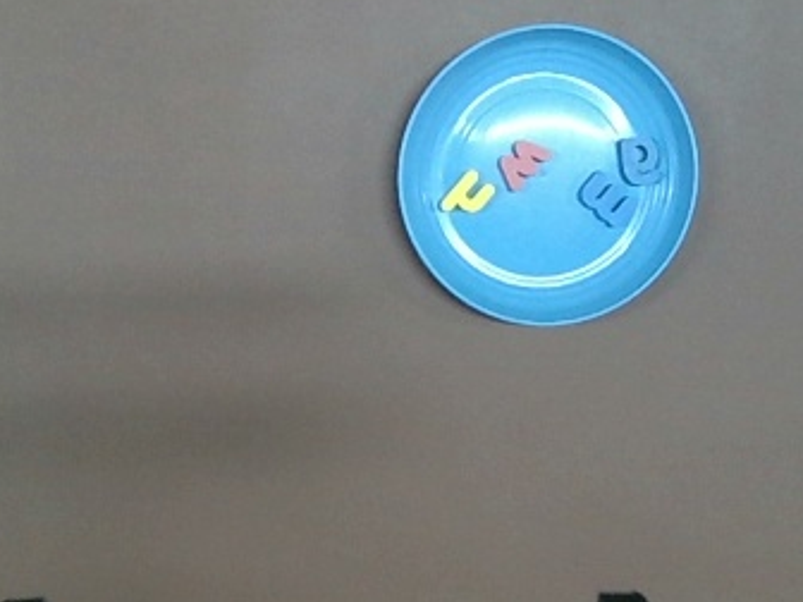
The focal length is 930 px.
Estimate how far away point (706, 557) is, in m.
0.663
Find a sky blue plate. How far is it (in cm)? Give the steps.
Position in the image: (550, 161)
Edge pixels: (400, 174), (699, 174)
Span in the image = 699 - 400 = 299 px
Physical span ≈ 19.7 cm
Distance from the camera = focal length · physical span / span in the image = 930 · 19.7 / 299 = 61.3 cm
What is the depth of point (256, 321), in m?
0.642
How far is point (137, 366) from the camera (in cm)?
64.6
